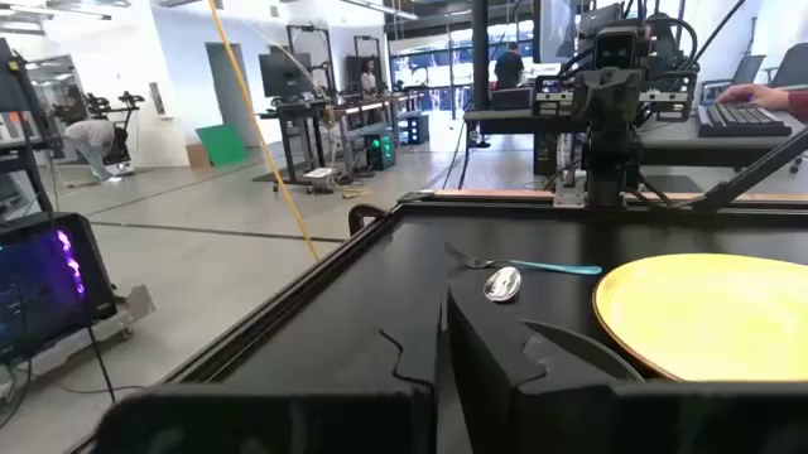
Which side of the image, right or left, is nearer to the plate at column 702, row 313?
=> Right
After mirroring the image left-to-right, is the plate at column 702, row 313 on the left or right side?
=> Left
